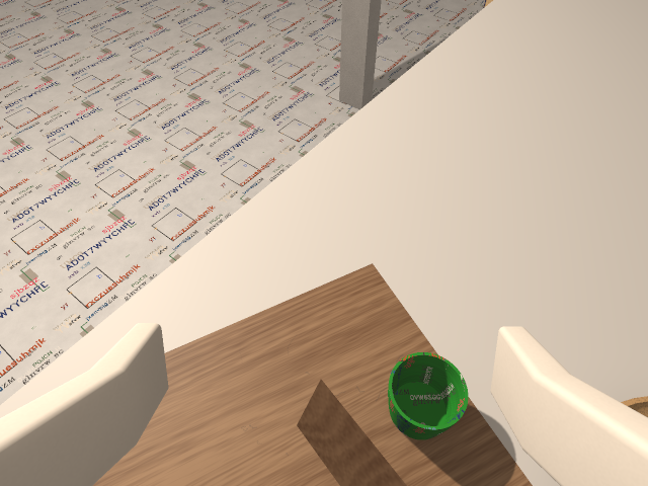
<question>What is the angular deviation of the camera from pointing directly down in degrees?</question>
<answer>39°</answer>
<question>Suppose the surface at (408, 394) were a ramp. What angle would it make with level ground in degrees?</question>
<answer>0°</answer>
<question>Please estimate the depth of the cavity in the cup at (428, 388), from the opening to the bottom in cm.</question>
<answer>4 centimeters</answer>
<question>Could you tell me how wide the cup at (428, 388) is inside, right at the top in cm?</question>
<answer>5 centimeters</answer>
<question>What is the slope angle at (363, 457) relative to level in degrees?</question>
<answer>66°</answer>
